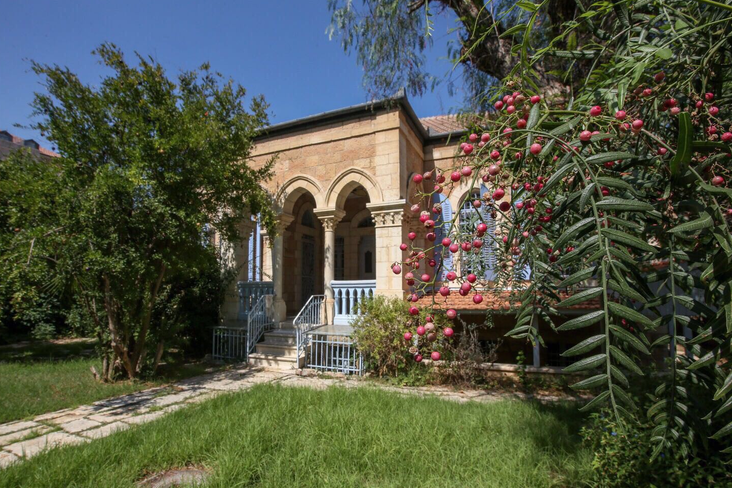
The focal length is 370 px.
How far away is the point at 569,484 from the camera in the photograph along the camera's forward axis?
2704 millimetres

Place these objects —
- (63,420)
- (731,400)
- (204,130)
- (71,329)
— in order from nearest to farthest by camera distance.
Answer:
1. (731,400)
2. (63,420)
3. (204,130)
4. (71,329)

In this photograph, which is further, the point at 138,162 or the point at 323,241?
the point at 323,241

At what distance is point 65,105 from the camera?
5.30 metres

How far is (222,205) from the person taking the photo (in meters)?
6.63

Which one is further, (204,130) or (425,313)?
(204,130)

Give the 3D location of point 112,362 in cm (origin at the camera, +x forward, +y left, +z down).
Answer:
(614, 422, 196)

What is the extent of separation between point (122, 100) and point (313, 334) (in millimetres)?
4994

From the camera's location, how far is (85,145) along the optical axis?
17.6 feet

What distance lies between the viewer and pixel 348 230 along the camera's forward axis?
1220cm

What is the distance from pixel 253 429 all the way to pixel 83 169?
14.8 ft

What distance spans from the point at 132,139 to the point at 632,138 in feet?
18.9

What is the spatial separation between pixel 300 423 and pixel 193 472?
108cm

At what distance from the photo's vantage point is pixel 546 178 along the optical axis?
1583mm

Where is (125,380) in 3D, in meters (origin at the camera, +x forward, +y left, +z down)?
(6.21, 4.04, 2.29)

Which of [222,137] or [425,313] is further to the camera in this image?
[222,137]

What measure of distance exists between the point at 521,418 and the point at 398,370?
265 cm

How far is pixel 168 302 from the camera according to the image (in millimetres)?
7602

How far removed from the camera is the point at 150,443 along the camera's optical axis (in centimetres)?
334

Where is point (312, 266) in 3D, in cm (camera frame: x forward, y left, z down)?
(1189, 172, 74)

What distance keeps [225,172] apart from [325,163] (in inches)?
119

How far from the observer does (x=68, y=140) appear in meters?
5.19

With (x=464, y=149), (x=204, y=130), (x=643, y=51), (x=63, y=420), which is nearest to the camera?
(x=464, y=149)
